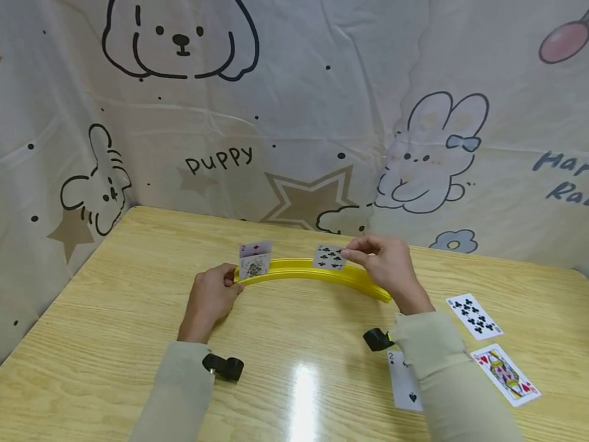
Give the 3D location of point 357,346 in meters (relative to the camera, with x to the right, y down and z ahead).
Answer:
(0.101, 0.225, 0.498)

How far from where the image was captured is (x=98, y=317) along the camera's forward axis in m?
0.474

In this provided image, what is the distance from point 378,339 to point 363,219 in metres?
0.301

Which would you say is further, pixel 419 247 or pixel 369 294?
pixel 419 247

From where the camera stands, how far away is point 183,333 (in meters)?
0.412

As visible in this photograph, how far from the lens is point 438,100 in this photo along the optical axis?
1.559 ft

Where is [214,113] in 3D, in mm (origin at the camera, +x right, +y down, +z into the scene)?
(-138, -205, 510)

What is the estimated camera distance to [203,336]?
0.421 metres

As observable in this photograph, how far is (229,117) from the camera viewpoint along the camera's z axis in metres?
0.509

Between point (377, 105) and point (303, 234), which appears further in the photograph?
point (303, 234)

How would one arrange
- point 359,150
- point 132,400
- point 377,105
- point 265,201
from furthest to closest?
point 265,201, point 359,150, point 377,105, point 132,400

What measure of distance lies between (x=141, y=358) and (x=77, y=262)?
0.245 metres

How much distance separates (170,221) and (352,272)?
1.345 ft

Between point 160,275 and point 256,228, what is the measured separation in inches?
8.93

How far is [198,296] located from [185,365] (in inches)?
4.45

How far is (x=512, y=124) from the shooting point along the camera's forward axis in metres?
0.500

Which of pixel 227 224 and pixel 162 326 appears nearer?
pixel 162 326

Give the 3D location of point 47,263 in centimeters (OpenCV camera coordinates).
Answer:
(-40.1, 7.6, 46.0)

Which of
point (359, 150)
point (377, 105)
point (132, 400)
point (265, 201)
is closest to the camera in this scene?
point (132, 400)

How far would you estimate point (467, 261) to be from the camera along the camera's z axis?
663 millimetres

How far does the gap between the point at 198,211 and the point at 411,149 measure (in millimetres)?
457

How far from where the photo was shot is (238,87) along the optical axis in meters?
0.472

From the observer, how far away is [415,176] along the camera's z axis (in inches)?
22.53
